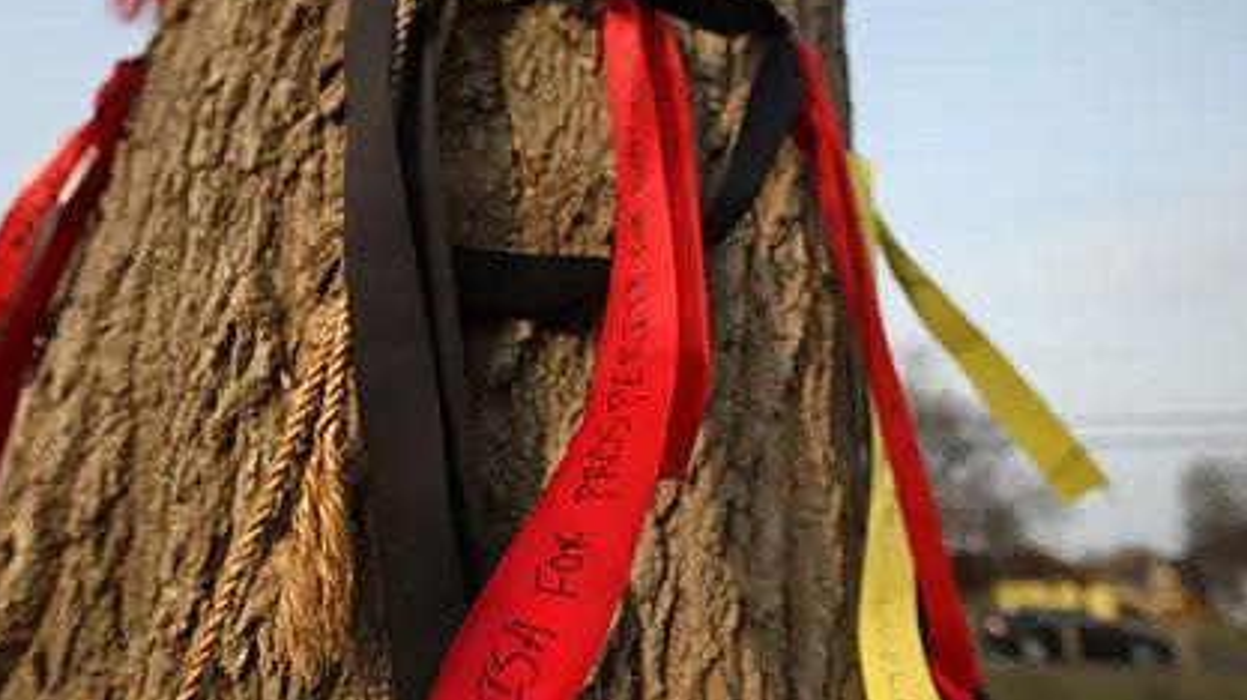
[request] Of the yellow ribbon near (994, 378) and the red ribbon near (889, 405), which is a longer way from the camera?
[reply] the yellow ribbon
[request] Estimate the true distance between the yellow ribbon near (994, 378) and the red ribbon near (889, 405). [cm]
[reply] about 16.2 cm
